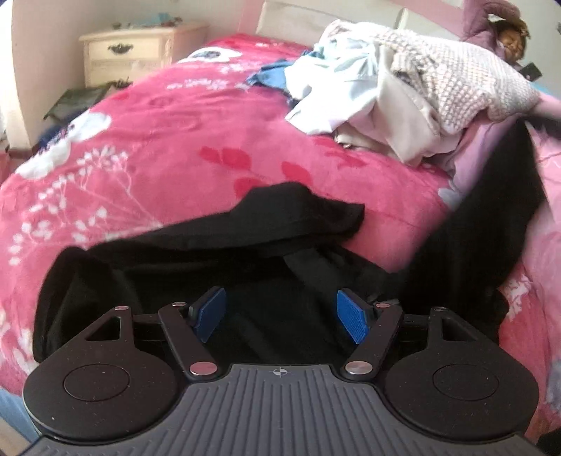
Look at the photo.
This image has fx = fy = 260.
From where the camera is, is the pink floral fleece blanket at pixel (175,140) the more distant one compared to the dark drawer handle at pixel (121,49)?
no

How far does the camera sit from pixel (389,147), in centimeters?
44.7 cm

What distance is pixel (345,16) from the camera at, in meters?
0.870 m

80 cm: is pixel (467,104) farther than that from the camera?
no

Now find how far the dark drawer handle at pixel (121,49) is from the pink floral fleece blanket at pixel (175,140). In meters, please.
0.964 m

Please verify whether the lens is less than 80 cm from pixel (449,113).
yes

